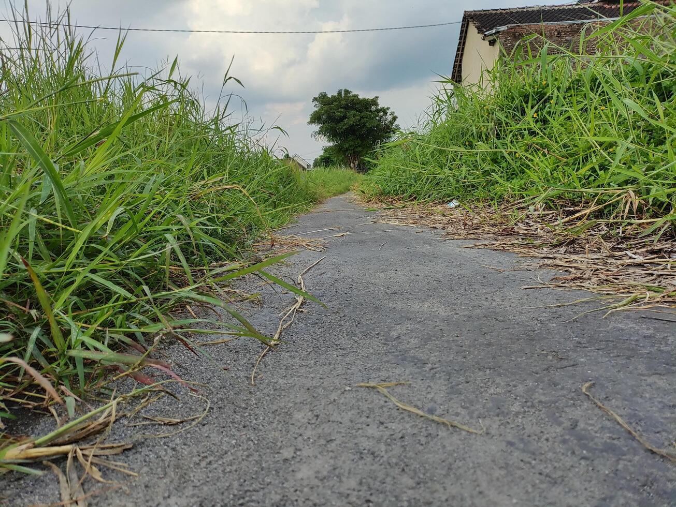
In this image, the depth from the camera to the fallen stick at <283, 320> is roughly 33.0 inches.
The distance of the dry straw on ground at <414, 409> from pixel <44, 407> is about 20.5 inches.
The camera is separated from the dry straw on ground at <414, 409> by 28.2 inches.
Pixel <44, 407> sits 28.8 inches from the camera.
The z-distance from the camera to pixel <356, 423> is 27.9 inches.
